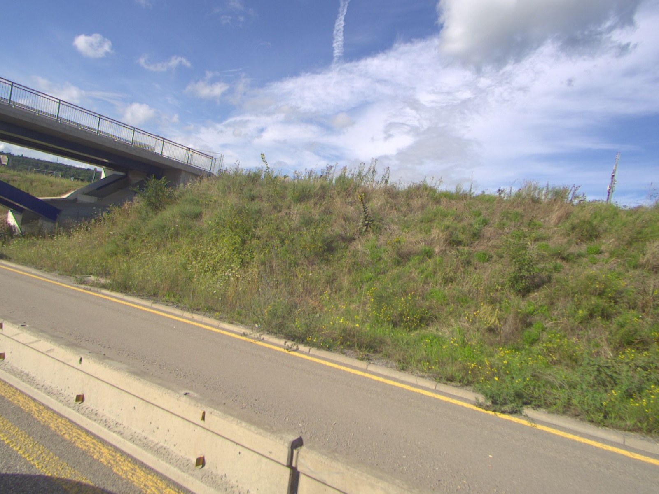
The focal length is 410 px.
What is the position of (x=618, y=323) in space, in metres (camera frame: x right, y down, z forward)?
(5.29, 1.36, 7.58)

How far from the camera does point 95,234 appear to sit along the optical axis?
17.5 m

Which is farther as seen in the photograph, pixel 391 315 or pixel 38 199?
pixel 38 199

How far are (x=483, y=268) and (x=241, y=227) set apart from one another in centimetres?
757

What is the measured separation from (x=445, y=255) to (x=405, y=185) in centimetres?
628

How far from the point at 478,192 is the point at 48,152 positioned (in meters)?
33.4

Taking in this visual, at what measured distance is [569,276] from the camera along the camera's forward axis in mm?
9624

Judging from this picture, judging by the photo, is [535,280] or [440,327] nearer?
[440,327]

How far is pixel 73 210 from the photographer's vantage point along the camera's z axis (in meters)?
28.0

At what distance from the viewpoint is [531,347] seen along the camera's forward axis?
24.9ft

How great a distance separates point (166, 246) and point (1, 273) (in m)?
5.44

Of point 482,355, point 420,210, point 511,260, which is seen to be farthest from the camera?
point 420,210

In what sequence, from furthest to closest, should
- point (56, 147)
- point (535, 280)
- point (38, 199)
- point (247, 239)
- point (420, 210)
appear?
point (38, 199)
point (56, 147)
point (420, 210)
point (247, 239)
point (535, 280)

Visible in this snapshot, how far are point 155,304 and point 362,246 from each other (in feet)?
19.5

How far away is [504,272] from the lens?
1027 centimetres

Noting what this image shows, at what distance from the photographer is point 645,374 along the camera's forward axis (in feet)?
18.5

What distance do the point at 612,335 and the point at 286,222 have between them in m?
9.69

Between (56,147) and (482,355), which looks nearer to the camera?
(482,355)

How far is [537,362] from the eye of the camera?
6.27 m

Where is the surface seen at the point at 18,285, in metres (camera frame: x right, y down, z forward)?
(-6.90, 0.83, 8.80)

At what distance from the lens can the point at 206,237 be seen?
14.6 meters

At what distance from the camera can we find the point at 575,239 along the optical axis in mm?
10855

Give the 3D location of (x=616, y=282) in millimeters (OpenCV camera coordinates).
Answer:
(6019, 722, 8699)
